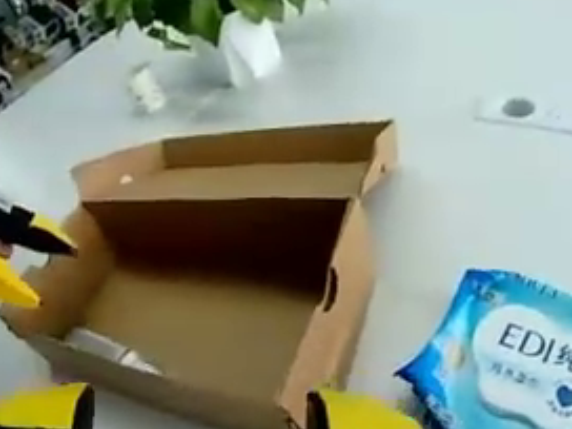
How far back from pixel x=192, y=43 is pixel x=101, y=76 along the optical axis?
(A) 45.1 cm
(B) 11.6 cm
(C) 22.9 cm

A

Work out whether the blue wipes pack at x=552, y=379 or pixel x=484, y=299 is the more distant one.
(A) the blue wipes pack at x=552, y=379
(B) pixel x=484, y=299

B

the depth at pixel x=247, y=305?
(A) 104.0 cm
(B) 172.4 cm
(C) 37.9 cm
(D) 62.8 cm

C

